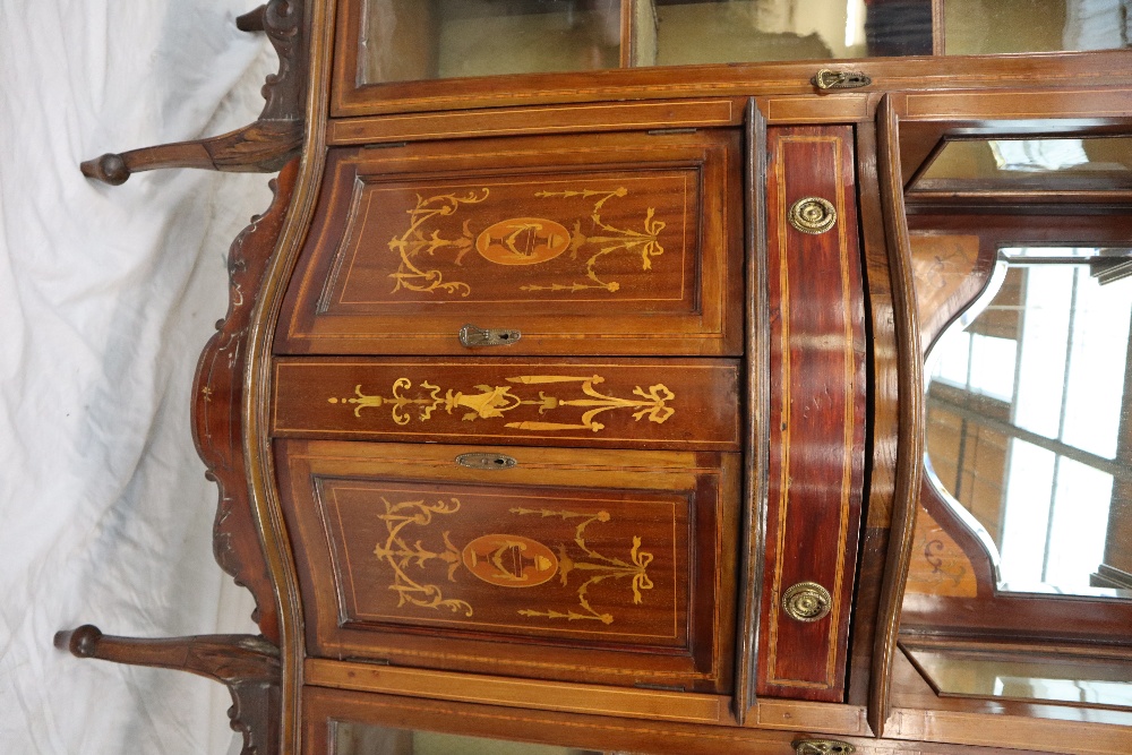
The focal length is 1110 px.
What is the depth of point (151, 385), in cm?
145.5
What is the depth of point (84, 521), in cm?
139.2
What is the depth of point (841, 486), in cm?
103.3
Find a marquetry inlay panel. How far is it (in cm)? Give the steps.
Location: (515, 402)
Endpoints: (277, 395), (732, 405)
Size in the image = sqrt((732 - 277)**2 + (405 - 395)**2) = 455 px
True size ~ 44.0 cm
Distance = focal length * true size / size in the image = 1110 * 44.0 / 455 = 107.3 cm
